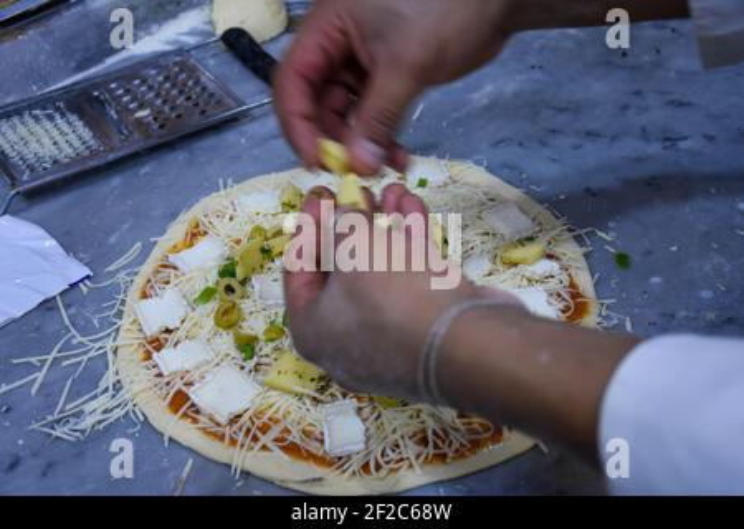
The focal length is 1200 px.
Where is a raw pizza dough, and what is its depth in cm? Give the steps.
Location: (300, 467)
Edge pixels: (138, 404), (594, 305)
Apparent size = √((594 − 138)² + (404 − 305)²) = 467 px
Physical size ≈ 30.4 cm
Depth = focal length × physical size ÷ apparent size = 1200 × 30.4 ÷ 467 = 78.1 cm
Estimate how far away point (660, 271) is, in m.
0.881
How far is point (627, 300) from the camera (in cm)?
86.3
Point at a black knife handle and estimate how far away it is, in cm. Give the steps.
Location: (250, 53)
Edge pixels: (227, 30), (270, 85)
Apparent size = √((270 − 227)² + (85 − 30)²) = 70 px
Physical size ≈ 6.6 cm
Depth = focal length × physical size ÷ apparent size = 1200 × 6.6 ÷ 70 = 113.1 cm
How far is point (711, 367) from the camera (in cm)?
58.5
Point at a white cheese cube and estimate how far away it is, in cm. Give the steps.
Location: (225, 392)
Edge pixels: (194, 402), (257, 384)
Apparent size = √((257 − 194)² + (402 − 384)²) = 66 px
Physical size ≈ 4.4 cm
Depth = focal length × physical size ÷ apparent size = 1200 × 4.4 ÷ 66 = 80.0 cm
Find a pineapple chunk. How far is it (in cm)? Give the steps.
Location: (293, 374)
Edge pixels: (268, 372), (319, 377)
Apparent size = √((319 − 268)² + (377 − 372)²) = 51 px
Physical size ≈ 3.5 cm
Depth = focal length × physical size ÷ apparent size = 1200 × 3.5 ÷ 51 = 82.4 cm
